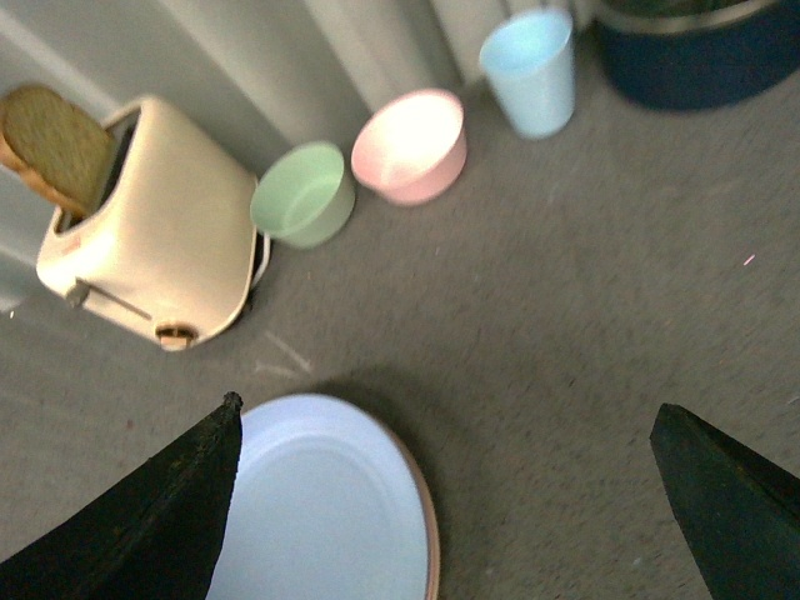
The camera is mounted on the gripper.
Suppose the toaster were carried across to the other side of the gripper. Would the gripper then be to the right of it, as the camera sees it?
A) no
B) yes
A
If the gripper was sweeping rightward in the camera view to line up with the toaster and stopped now, which describes its error, overshot or stopped short?
A) overshot
B) stopped short
A
